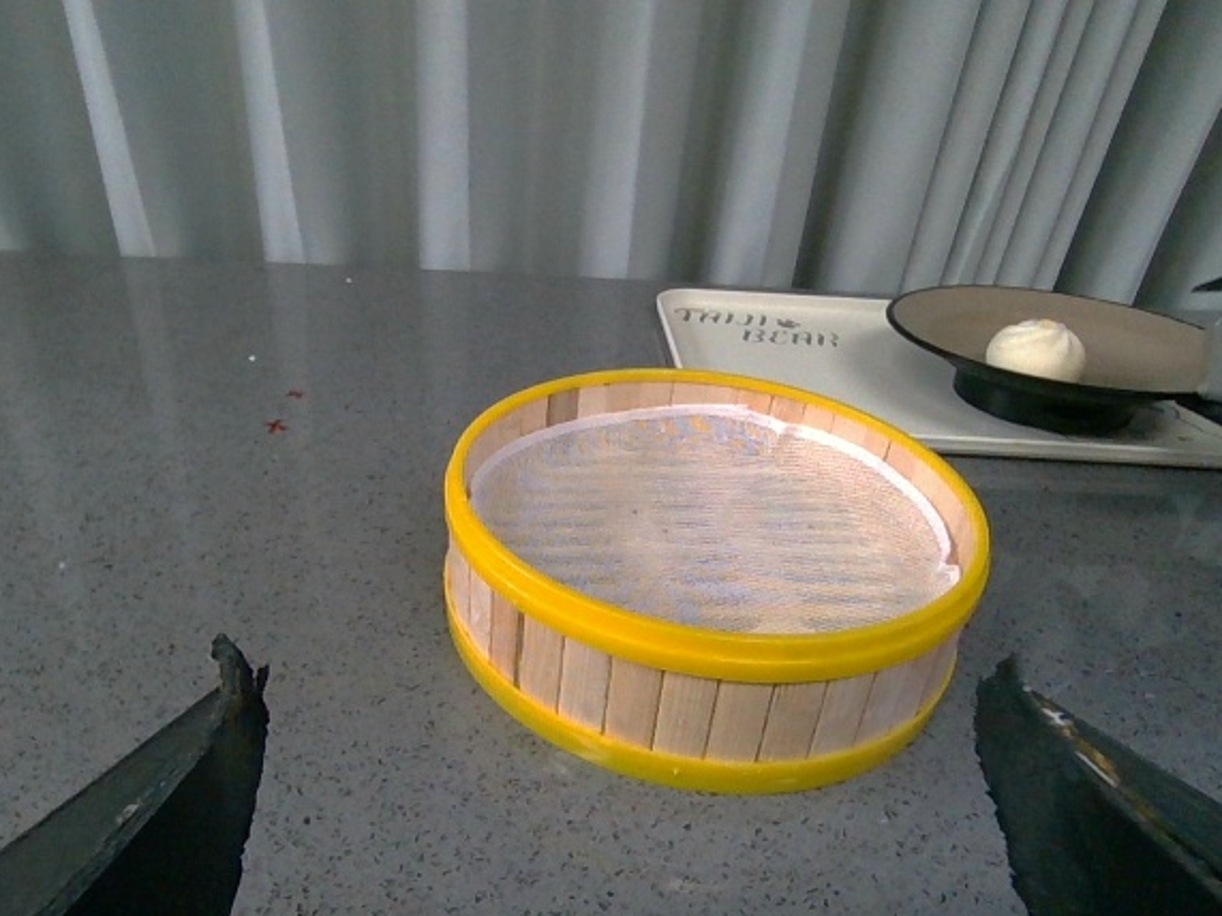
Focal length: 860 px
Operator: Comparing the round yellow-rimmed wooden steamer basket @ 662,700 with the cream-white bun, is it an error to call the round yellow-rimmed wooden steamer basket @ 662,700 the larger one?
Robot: No.
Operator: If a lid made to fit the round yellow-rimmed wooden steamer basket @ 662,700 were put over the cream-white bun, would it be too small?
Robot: No.
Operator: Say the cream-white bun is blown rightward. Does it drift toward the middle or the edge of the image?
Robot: The edge.
